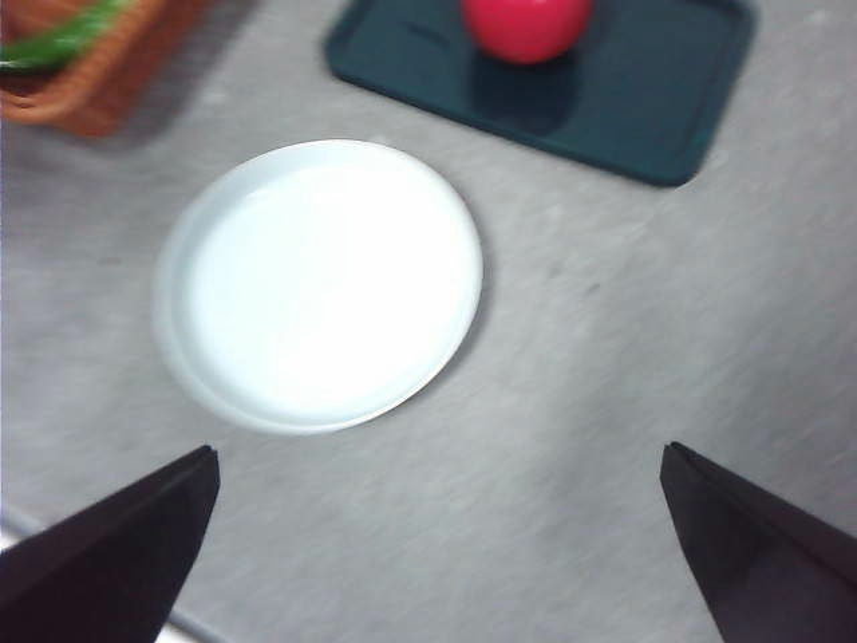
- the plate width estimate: 19.9 centimeters.
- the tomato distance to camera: 35.8 centimeters.
